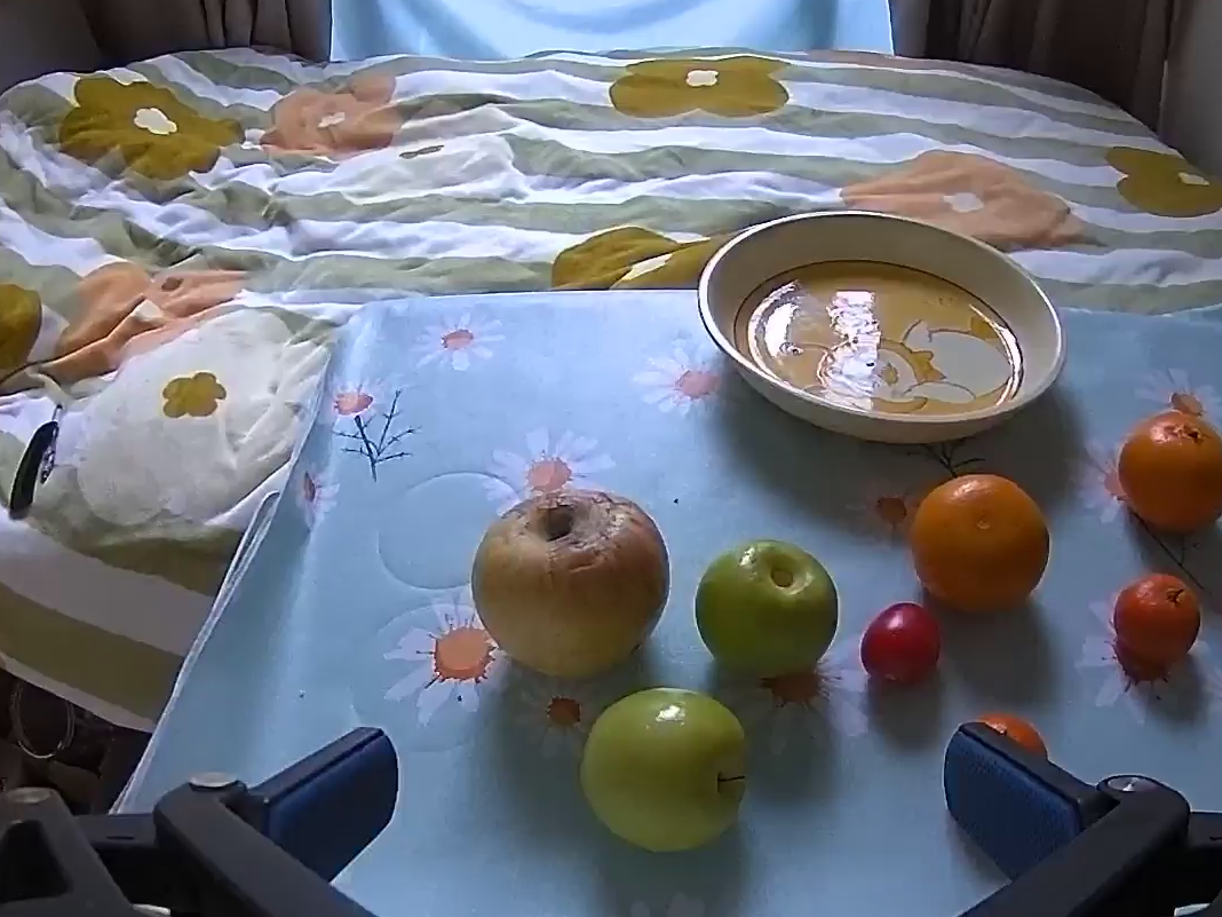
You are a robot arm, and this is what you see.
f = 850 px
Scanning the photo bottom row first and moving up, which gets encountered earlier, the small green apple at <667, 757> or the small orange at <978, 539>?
The small green apple.
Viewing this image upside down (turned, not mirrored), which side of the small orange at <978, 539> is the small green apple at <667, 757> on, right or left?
Right.
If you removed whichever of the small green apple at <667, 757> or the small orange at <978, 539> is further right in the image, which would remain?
The small green apple.
